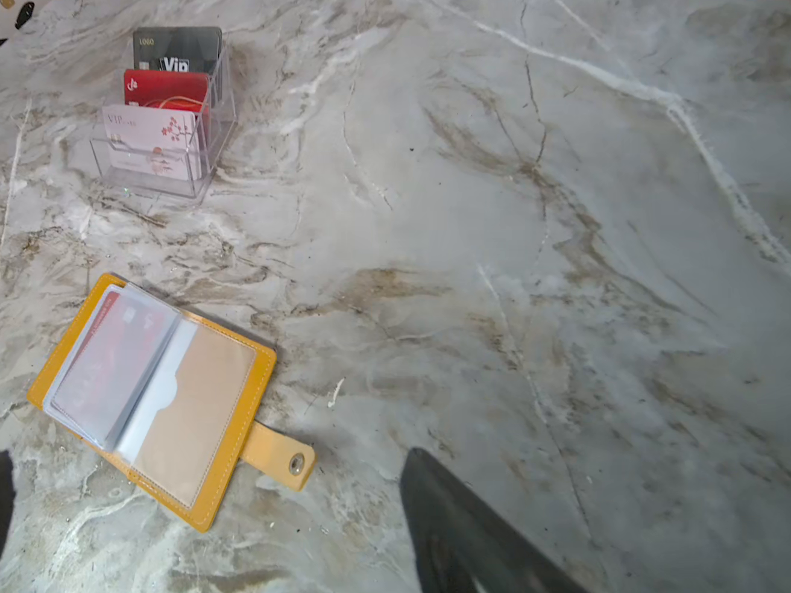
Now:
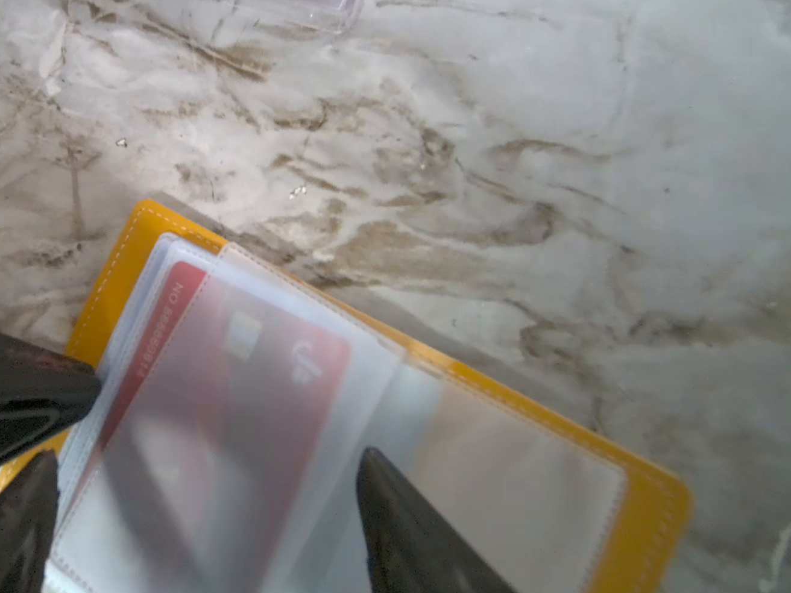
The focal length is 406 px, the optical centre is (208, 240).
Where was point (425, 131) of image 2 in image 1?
[223, 242]
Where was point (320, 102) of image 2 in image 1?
[185, 234]
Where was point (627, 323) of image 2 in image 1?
[290, 309]
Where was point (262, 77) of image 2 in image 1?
[164, 226]
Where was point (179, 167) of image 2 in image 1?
[129, 263]
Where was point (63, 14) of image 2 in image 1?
[90, 207]
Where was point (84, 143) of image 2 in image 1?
[93, 257]
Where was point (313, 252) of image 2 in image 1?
[176, 292]
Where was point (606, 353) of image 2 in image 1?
[281, 321]
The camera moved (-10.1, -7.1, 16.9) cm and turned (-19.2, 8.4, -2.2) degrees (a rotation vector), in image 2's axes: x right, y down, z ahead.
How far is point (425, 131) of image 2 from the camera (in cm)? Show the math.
Same point in image 1: (223, 242)
Lens distortion: small
Corrected for the turn = (223, 242) rotated by (19.2, -8.4, 2.2) degrees = (165, 100)
Disparity in x = 165 - 425 = -260 px
Pixels from centre = 165 - 208 = -43 px
Depth = (focal length × move right - pixels from centre × move ahead) / disparity = (406 × (-10.1) - (-43) × 16.9) / (-260) = (-4100.6 - (-726.7)) / (-260) = -3373.9 / (-260) = 13.0 cm
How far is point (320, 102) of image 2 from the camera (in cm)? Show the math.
Same point in image 1: (185, 234)
Lens distortion: small, but non-square pixels can throw off triangulation
Estimated depth ≈ 13.7 cm
